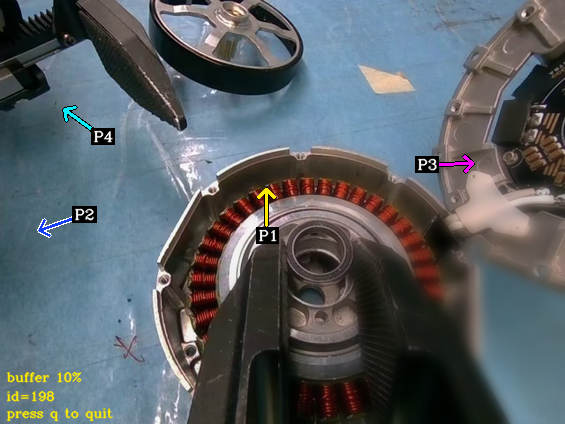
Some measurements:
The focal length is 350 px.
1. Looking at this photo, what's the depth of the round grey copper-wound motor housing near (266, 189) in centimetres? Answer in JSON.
{"estimate_cm": 12.4}
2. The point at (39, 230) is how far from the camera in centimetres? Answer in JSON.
{"estimate_cm": 14.1}
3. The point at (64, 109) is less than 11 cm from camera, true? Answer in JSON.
{"estimate": false}
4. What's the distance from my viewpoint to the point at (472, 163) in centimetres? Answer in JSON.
{"estimate_cm": 10.8}
